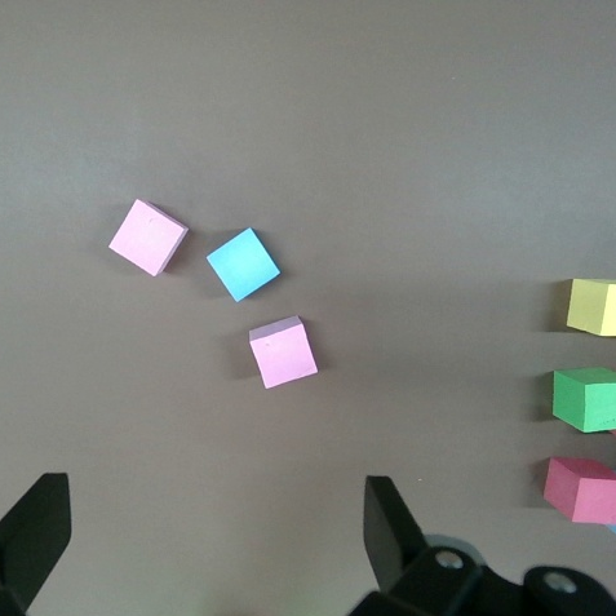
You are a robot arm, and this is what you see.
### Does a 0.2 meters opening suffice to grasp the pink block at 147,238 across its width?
yes

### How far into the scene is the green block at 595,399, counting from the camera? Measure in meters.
0.581 meters

